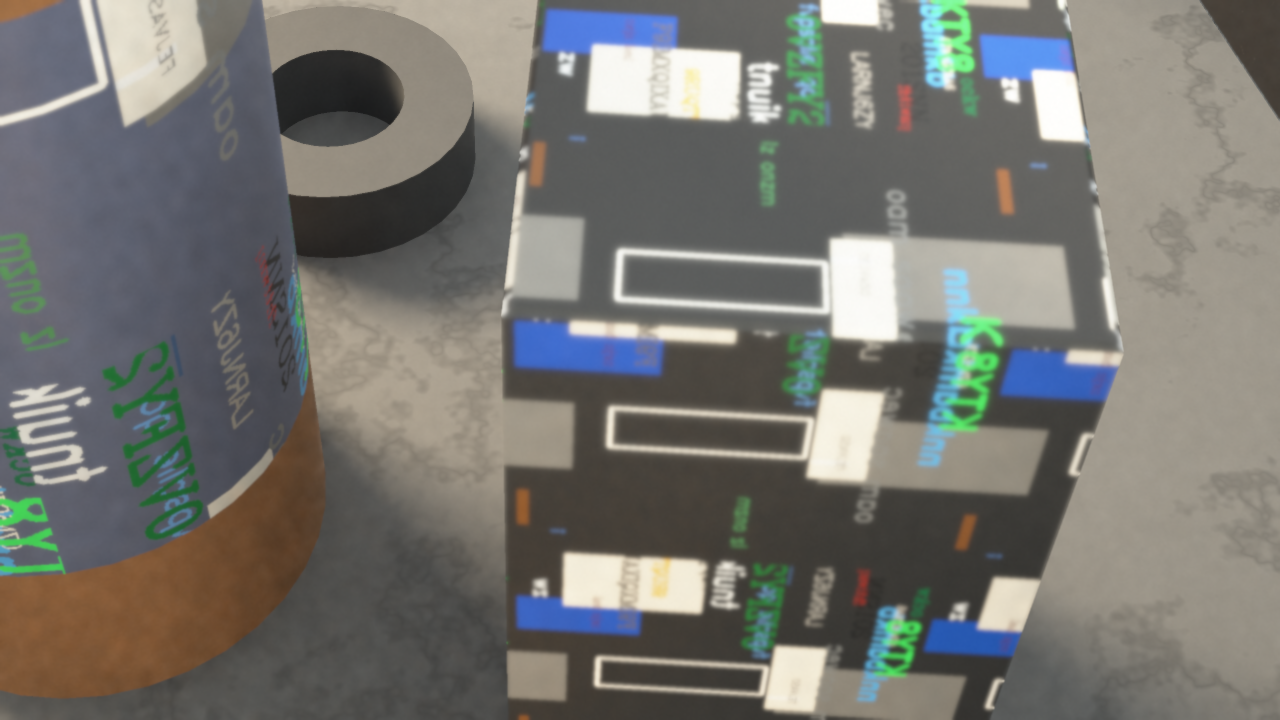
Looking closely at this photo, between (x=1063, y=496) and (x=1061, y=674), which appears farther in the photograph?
(x=1061, y=674)

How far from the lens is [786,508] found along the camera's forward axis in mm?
223

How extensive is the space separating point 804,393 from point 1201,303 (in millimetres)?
245

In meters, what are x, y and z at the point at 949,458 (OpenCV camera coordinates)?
(0.034, 0.011, 0.214)

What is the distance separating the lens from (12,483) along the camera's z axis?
301mm

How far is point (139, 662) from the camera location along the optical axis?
347 mm

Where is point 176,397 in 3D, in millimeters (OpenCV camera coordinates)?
(-73, 6, 303)

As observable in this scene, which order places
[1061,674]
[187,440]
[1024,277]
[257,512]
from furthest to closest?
[1061,674], [257,512], [187,440], [1024,277]

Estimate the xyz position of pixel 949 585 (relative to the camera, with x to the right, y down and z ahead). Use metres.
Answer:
(0.038, 0.027, 0.234)

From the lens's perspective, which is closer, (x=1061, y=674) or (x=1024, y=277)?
(x=1024, y=277)

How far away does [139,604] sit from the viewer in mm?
334

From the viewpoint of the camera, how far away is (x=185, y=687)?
35.4 centimetres

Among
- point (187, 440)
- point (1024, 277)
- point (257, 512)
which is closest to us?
point (1024, 277)

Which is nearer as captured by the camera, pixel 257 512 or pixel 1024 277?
pixel 1024 277

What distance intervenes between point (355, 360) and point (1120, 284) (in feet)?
0.557

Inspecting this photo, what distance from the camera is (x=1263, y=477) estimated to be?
39.6 centimetres

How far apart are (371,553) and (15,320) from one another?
115 mm

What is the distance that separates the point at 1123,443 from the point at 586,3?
0.687ft

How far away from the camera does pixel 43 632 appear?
13.15 inches

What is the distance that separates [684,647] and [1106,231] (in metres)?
0.228

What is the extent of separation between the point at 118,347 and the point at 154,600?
0.066 meters

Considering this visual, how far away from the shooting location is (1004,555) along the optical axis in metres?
0.228

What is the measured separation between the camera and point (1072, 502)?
390 millimetres
